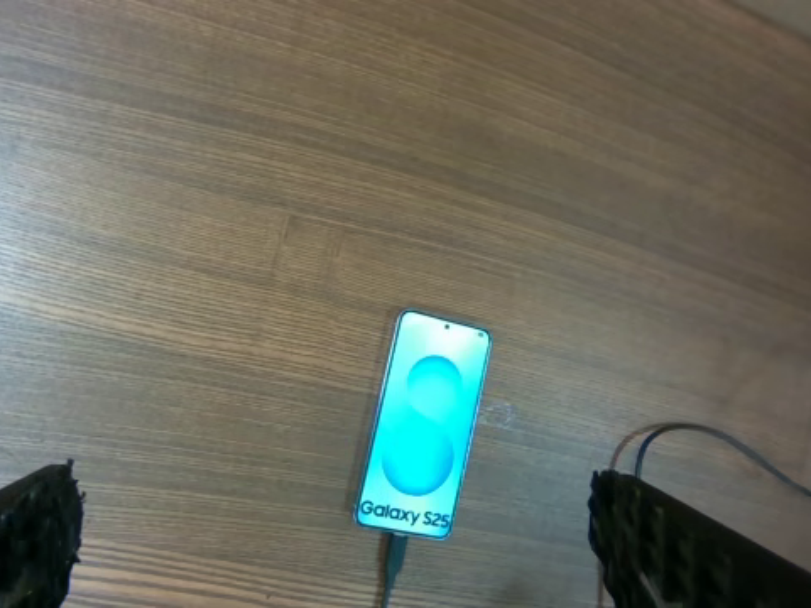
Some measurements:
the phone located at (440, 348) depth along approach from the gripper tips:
0.254 m
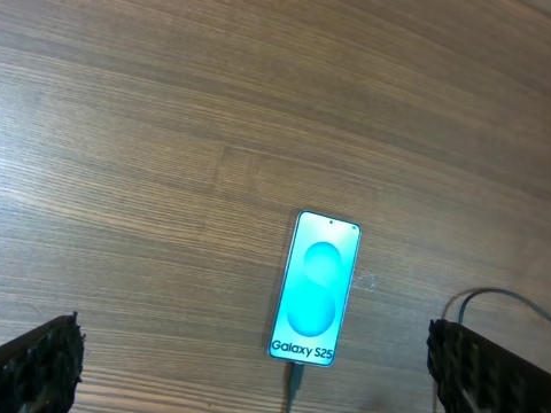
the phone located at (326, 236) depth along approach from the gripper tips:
0.254 m
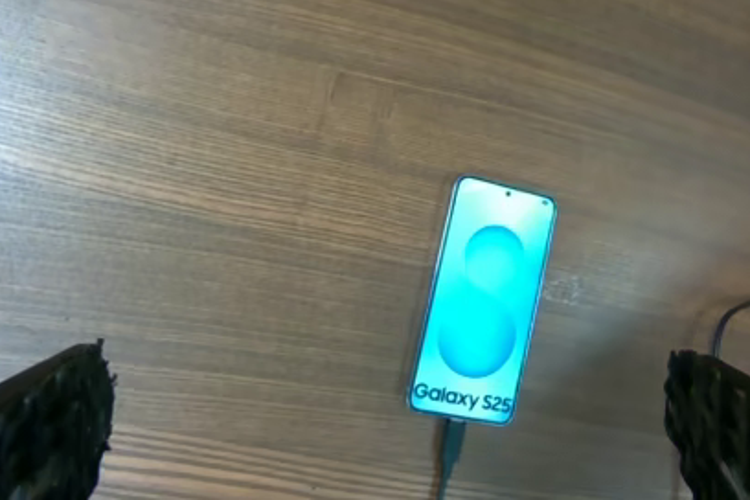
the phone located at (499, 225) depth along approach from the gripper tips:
0.251 m
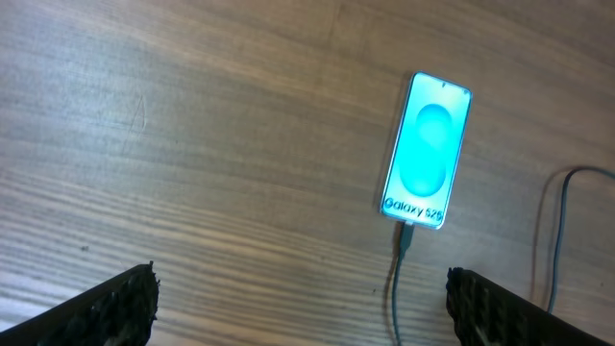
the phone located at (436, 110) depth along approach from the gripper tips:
0.239 m
